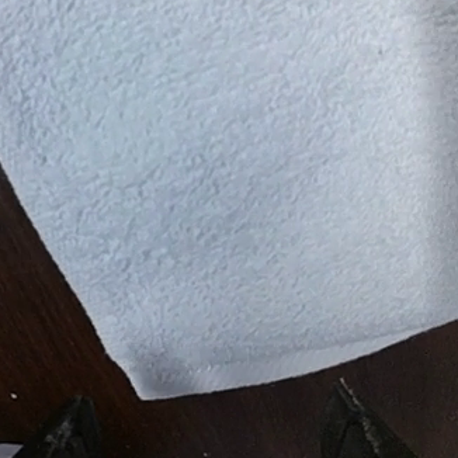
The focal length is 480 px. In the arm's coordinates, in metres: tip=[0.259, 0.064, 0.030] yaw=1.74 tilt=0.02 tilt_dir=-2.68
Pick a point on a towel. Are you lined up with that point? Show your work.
Towel: pixel (304, 89)
Spot straight below the gripper: (211, 361)
Error right in the picture: about 0.018 m
Error up in the picture: about 0.066 m
Picture right, in the arm's axes = (cos(yaw), sin(yaw)) = (cos(1.74), sin(1.74)) = (-0.168, 0.986)
Picture up, in the arm's axes = (-sin(yaw), cos(yaw)) = (-0.986, -0.168)
Move = error right * picture right + error up * picture up = 0.018 * (-0.168, 0.986) + 0.066 * (-0.986, -0.168) = (-0.068, 0.007) m
Goal = tip + move = (0.259, 0.064) + (-0.068, 0.007) = (0.191, 0.071) m
Length of the move = sqrt((-0.068)^2 + 0.007^2) = 0.068 m
Lined up (within 0.02 m)? 0.068 >= 0.02, so no
